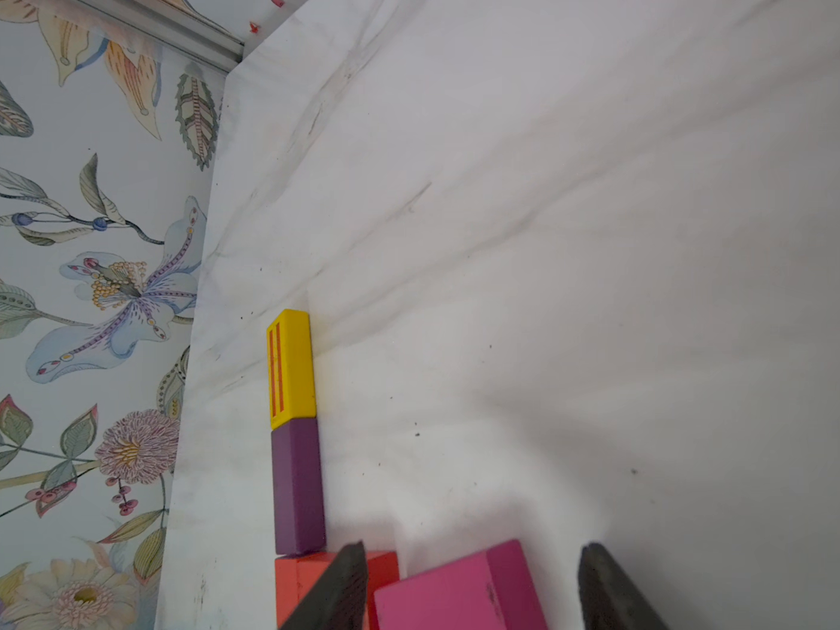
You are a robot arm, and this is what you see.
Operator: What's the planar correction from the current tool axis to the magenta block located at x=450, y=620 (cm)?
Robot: 0.6 cm to the left and 2.8 cm down
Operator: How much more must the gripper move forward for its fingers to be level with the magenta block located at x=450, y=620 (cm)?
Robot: Approx. 0.6 cm
